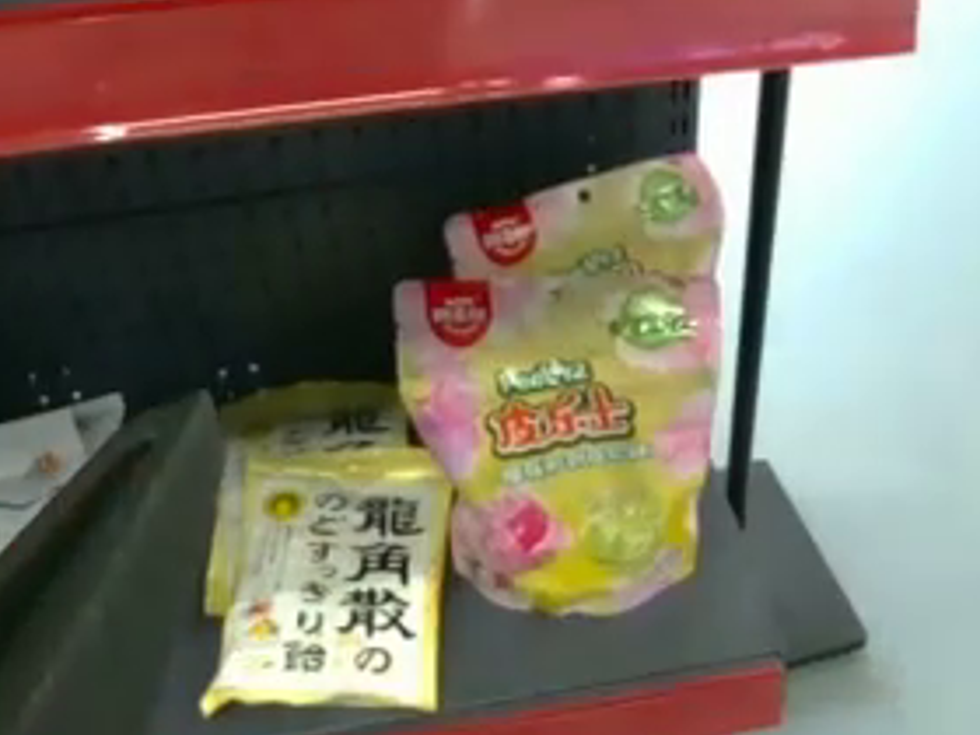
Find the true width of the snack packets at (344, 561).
About 12.2 centimetres
